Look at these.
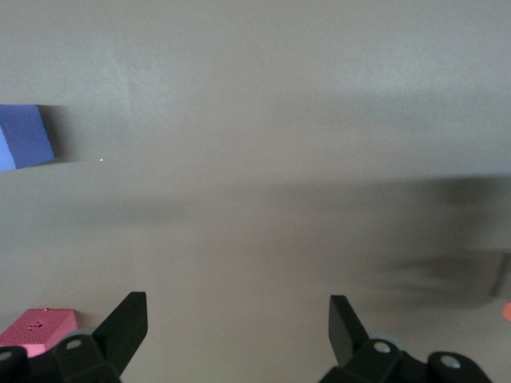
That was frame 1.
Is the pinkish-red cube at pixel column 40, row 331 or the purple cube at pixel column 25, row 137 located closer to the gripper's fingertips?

the purple cube

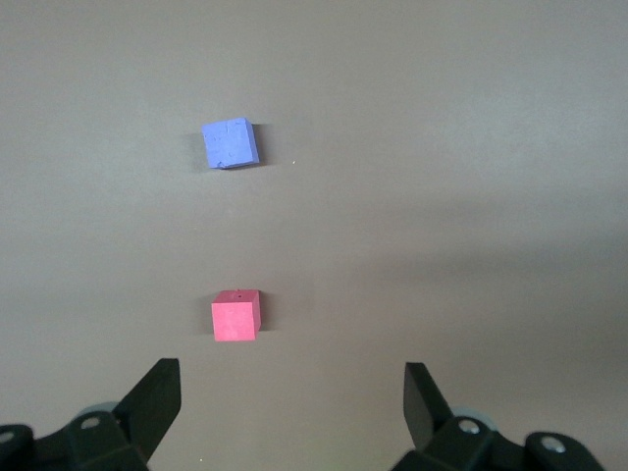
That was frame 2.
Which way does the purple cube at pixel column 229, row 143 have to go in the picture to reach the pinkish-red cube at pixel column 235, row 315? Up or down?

down

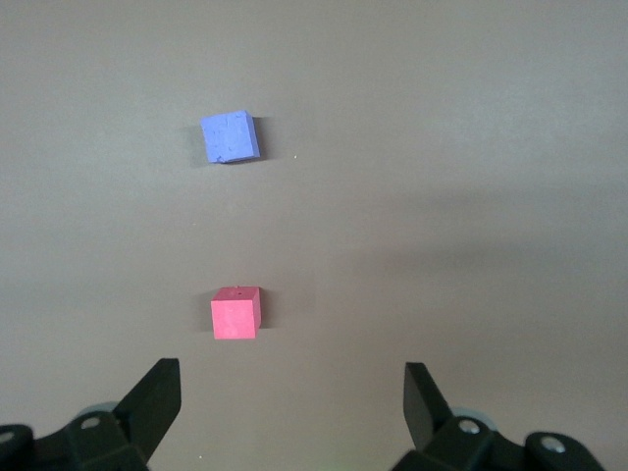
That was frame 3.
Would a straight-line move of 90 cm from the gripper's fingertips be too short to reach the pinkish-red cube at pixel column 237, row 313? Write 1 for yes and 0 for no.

0

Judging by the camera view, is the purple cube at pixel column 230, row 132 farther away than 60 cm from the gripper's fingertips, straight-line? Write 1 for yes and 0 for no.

0

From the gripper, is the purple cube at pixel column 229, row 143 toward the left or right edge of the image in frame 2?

left

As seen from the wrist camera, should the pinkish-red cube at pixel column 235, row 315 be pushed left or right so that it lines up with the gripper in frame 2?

right

